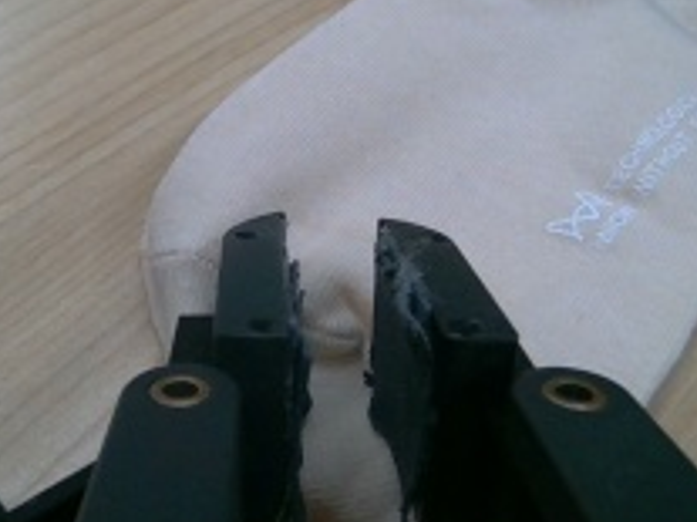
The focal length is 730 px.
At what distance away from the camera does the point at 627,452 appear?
6.5 centimetres

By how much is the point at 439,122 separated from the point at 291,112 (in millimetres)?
29

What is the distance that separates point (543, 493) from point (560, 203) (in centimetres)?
7.2

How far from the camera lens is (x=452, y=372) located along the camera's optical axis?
0.246 ft

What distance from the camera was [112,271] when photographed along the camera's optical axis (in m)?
0.118

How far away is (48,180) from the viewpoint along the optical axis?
0.414 ft

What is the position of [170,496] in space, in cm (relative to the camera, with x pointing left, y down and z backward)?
(1.4, 1.9, -5.7)

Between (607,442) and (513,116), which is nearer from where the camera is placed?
(607,442)

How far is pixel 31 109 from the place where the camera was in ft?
0.440

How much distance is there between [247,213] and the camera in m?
0.110

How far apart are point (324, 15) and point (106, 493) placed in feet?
0.429

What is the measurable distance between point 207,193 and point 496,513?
0.063m

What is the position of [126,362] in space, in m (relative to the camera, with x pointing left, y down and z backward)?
(0.035, 0.016, -0.111)

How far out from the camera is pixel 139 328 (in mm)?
112

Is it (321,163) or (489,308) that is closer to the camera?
(489,308)

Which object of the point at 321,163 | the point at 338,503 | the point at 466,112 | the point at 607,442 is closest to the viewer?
the point at 607,442

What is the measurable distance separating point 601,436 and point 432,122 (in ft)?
0.264

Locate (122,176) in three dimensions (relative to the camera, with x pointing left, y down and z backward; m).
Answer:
(0.041, -0.015, -0.130)

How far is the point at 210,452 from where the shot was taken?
6.2 cm

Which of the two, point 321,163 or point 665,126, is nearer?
point 321,163

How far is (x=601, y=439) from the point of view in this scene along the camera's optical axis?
0.067 m

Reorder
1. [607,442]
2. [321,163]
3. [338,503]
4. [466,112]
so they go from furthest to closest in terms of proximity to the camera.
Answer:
1. [466,112]
2. [321,163]
3. [338,503]
4. [607,442]
